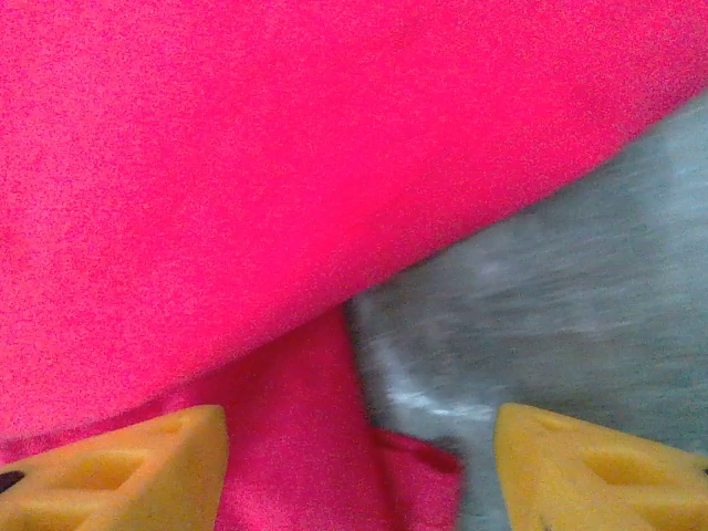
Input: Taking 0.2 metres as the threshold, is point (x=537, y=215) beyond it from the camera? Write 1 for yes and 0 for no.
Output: 0
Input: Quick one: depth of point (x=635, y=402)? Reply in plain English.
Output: The camera is separated from point (x=635, y=402) by 0.091 metres.
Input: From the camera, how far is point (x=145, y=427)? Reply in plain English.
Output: From where the picture was taken, point (x=145, y=427) is about 0.078 metres away.
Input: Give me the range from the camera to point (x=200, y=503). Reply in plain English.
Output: Point (x=200, y=503) sits 0.079 metres from the camera.
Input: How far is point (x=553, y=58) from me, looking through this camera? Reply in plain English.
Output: The picture puts point (x=553, y=58) at a depth of 0.084 metres.
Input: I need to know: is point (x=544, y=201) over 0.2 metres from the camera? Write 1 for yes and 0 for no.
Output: 0
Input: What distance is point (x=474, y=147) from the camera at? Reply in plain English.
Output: Along the camera's viewing axis, point (x=474, y=147) is 0.092 metres out.
